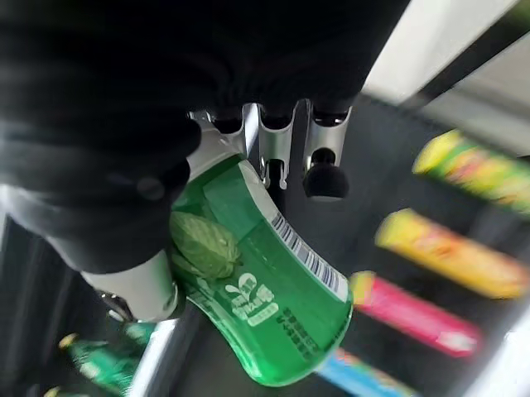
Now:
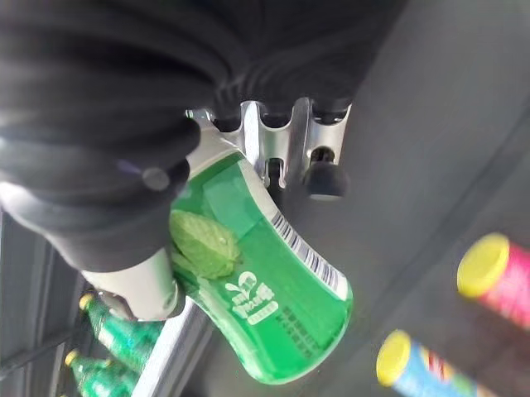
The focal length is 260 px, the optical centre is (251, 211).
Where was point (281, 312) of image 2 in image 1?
moved
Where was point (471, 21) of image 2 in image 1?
hidden
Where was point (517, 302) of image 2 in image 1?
[369, 301]
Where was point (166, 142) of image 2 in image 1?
on the gripper
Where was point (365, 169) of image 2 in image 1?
[286, 215]
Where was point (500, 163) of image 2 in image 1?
[367, 210]
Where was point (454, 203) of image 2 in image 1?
[343, 237]
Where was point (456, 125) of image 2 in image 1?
hidden
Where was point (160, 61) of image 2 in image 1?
on the gripper
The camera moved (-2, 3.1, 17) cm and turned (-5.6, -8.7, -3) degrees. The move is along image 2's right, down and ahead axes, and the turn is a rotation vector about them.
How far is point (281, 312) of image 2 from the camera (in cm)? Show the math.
Same point in image 1: it moved, so can't triangulate
Depth by eye ≈ 9.3 cm
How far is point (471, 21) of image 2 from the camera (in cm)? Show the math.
Same point in image 1: hidden, so can't triangulate
Depth by eye ≈ 38.8 cm
